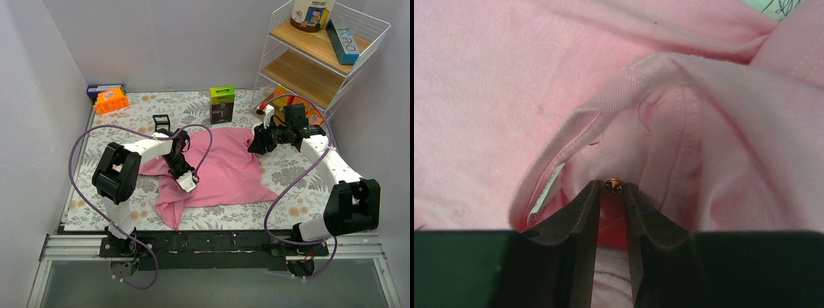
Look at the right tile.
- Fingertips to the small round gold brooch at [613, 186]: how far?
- 0.7 cm
